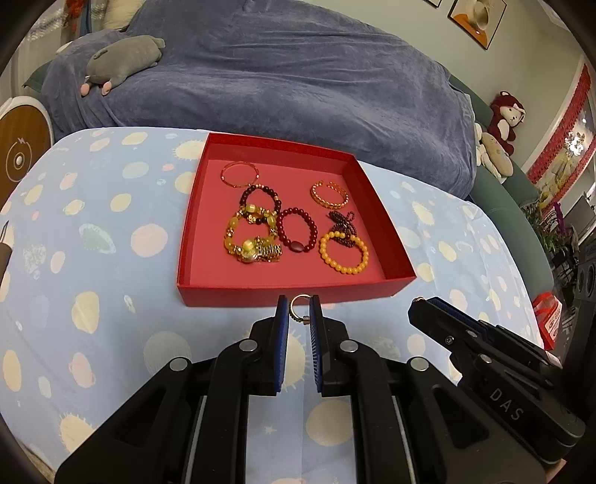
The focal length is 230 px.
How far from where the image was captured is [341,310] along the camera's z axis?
23.9 cm

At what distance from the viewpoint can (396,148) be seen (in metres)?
0.85

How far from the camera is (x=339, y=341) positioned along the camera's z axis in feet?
0.28

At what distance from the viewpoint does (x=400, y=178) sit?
0.48 m

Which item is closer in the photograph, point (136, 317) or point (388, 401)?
point (388, 401)

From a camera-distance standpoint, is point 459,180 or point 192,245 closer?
point 192,245

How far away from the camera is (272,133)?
0.76 metres

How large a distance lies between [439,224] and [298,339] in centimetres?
38.3

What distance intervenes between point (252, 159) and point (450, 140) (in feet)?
4.08

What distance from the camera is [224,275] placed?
225mm

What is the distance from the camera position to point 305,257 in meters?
0.27

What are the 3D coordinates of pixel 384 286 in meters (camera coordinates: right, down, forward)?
(0.091, 0.047, 0.228)

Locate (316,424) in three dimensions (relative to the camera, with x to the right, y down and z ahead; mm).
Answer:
(16, 164, 158)

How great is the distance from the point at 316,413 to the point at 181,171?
348 millimetres

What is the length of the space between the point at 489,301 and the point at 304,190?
416 millimetres

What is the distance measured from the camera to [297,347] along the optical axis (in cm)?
20.1

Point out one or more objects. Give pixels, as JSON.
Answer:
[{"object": "small gold hoop earring", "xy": [297, 311]}]

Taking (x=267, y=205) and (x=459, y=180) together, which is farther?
(x=459, y=180)
